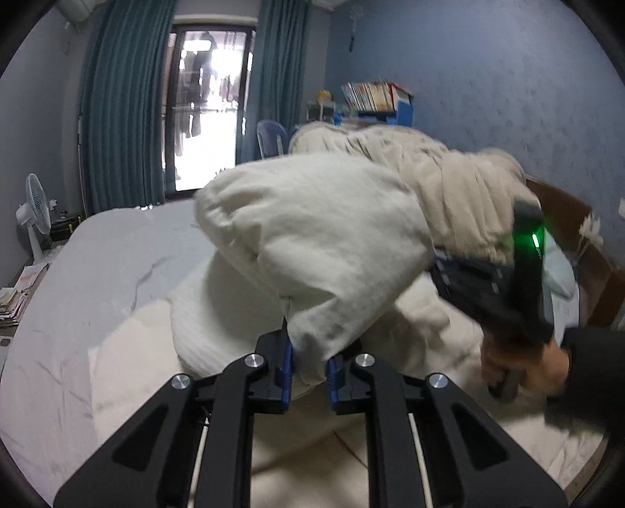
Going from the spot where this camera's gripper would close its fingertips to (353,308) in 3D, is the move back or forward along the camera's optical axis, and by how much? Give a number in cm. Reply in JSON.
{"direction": "back", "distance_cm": 3.6}

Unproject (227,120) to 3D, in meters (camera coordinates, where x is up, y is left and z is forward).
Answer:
(1.485, 0.911, 2.228)

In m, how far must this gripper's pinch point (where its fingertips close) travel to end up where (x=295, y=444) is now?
0.15

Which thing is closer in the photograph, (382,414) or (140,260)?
(382,414)

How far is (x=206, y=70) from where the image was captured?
1.81m

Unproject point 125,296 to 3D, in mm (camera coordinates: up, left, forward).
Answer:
(-79, 355, 358)

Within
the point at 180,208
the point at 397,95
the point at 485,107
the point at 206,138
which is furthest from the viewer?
the point at 206,138

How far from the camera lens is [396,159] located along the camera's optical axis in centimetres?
74.2

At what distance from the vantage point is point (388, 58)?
4.803ft

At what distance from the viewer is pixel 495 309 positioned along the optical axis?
138mm

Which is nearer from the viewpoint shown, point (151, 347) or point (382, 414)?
point (382, 414)

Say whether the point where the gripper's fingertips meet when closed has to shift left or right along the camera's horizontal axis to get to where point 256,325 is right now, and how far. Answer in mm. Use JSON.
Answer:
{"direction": "left", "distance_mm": 29}

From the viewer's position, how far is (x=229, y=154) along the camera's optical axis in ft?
7.93

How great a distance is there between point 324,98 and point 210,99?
1.22m

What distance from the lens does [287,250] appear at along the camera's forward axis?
101mm

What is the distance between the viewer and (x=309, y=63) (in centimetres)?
206.7

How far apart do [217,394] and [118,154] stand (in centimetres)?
247.5

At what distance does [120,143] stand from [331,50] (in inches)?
96.41

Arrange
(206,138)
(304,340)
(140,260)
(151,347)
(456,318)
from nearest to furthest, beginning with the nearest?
(304,340)
(151,347)
(456,318)
(140,260)
(206,138)

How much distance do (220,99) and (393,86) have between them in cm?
178.6

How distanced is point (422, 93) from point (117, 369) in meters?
2.05

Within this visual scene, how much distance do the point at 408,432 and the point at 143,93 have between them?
8.136ft

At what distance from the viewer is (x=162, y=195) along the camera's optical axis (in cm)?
198.9

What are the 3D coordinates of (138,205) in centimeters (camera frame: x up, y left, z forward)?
(48.2, 164.6, 184.8)

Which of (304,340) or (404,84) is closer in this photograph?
(304,340)

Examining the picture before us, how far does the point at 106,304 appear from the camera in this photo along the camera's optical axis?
325mm

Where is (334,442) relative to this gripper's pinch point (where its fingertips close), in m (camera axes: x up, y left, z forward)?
(-0.149, -0.025, 0.053)
